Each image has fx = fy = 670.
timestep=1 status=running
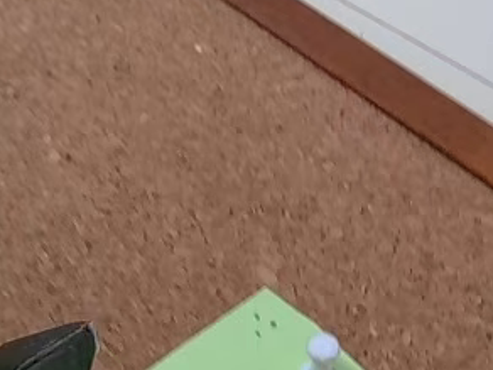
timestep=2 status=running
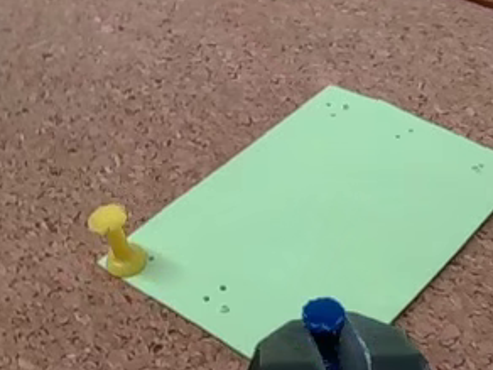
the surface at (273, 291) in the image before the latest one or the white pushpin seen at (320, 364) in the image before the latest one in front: white pushpin seen at (320, 364) in the image before the latest one
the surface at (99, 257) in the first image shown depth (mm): 157
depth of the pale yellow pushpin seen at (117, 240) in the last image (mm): 118
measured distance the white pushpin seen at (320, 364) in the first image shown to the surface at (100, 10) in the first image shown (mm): 142
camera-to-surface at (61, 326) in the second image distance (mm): 114
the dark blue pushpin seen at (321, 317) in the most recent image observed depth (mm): 97
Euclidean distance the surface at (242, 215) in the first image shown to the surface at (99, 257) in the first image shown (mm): 36
